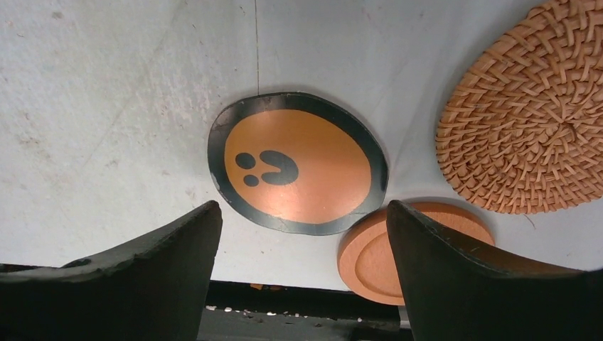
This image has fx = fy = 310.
Operator: In 3D, how far are the fingertips from the woven brown coaster at (520,147)?
Robot: From the end effector fingertips to the woven brown coaster at (520,147) it is 10.0 cm.
Operator: Along the approach axis, how far is the black-rimmed orange coaster at (298,165) ahead of the jaws?
Robot: The axial distance from the jaws to the black-rimmed orange coaster at (298,165) is 1.6 cm.
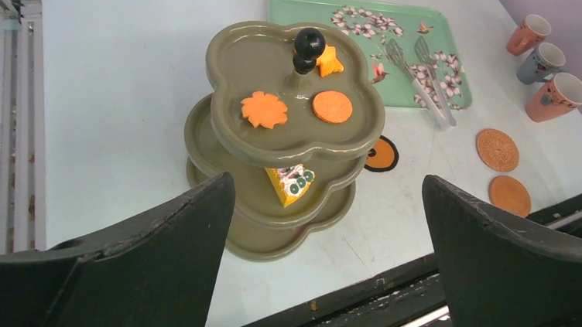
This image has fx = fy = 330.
Operator: In 3D, how far are the fingertips from the yellow-orange pastry at (292,178)?
Robot: From the end effector fingertips to the yellow-orange pastry at (292,178) it is 24.9 cm.
Operator: Along the approach axis, how far is the round orange pastry at (331,103) ahead of the jaws?
Robot: The axial distance from the jaws to the round orange pastry at (331,103) is 17.9 cm.
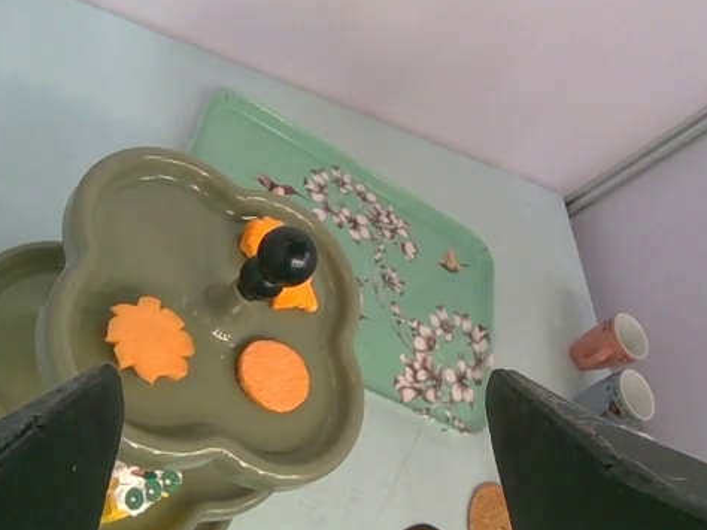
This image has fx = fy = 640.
Operator: In 3D, how far are the fingertips from the round orange pastry at (270,365)?
Robot: From the end effector fingertips to the round orange pastry at (270,365) it is 20.4 cm.
Operator: Along the approach axis, how far is the flower-shaped orange pastry at (148,336) ahead of the jaws?
Robot: The axial distance from the jaws to the flower-shaped orange pastry at (148,336) is 10.4 cm.
